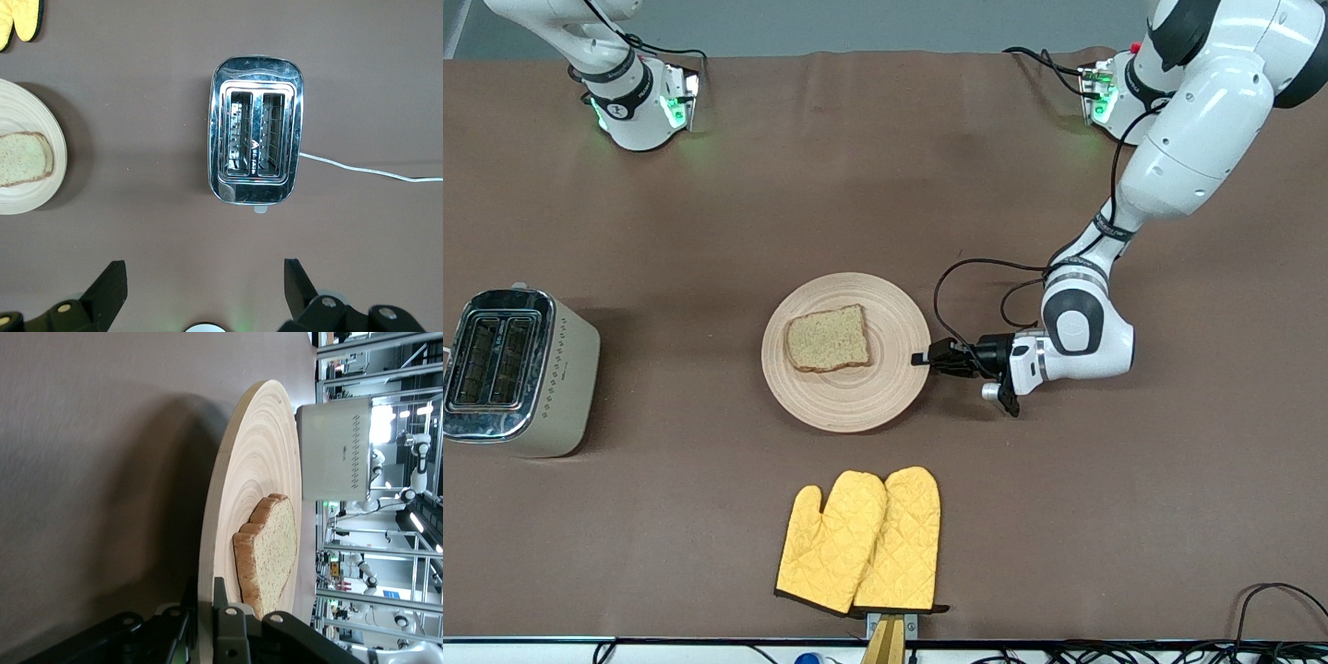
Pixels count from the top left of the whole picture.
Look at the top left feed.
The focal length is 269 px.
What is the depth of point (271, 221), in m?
0.657
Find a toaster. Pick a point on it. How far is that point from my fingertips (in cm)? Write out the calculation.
Where the fingertips would meet: pixel (205, 264), depth ≈ 16.4 cm
Toaster: pixel (256, 131), depth ≈ 44.4 cm
Ahead = object depth − fingertip depth = 44.4 − 16.4 = 28.0 cm
Right of the fingertips ≈ 6.6 cm
Down from the fingertips ≈ -11.8 cm
Distance = √(ahead² + right² + down²) = √(28.0² + 6.6² + (-11.8)²) = 31.1 cm
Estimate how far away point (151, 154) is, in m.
0.624
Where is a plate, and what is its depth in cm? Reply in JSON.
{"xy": [28, 118], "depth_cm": 58.7}
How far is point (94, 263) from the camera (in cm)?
67.5
